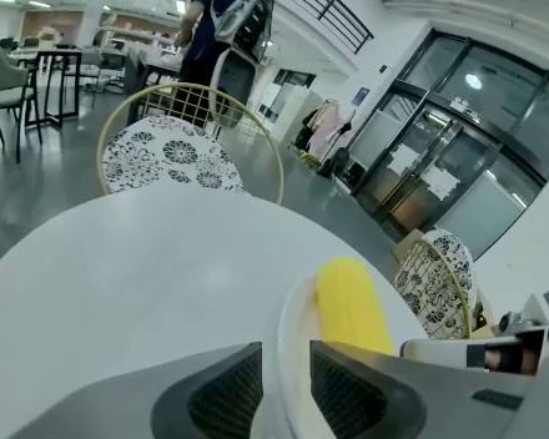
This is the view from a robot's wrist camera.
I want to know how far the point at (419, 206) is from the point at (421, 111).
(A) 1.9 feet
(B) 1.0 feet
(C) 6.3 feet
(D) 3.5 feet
(C) 6.3 feet

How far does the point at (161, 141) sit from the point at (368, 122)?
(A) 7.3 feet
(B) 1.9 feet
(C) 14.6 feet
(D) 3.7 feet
(C) 14.6 feet

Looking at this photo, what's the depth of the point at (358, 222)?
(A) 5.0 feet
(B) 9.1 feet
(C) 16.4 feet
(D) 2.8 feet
(B) 9.1 feet

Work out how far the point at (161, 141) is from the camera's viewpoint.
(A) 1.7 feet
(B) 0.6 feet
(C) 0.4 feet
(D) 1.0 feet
(A) 1.7 feet

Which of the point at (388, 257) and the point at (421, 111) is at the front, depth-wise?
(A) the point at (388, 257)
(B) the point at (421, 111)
(A) the point at (388, 257)

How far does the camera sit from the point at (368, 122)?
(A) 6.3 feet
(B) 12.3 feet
(B) 12.3 feet

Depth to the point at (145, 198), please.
0.6 feet

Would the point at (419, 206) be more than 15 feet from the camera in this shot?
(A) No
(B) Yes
(A) No

